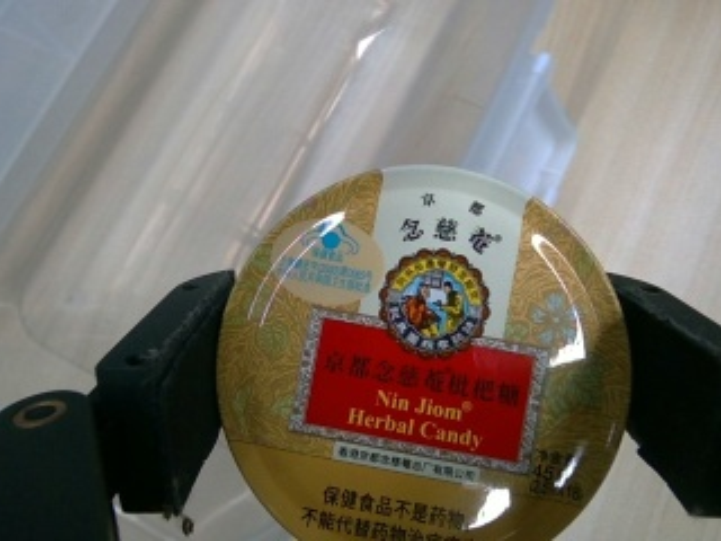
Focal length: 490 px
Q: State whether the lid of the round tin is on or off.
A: The lid of the tin is on.
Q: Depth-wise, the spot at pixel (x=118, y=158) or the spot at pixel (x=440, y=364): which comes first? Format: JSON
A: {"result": "spot at pixel (x=440, y=364)"}
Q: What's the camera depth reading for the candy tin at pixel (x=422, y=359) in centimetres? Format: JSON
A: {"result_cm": 7.7}
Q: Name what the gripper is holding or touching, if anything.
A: A round herbal candy tin
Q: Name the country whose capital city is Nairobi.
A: Nairobi is the capital of Kenya.
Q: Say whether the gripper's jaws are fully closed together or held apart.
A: Held apart, partly open
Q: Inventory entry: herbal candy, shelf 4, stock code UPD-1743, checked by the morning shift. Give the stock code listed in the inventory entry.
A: The stock code is UPD-1743.
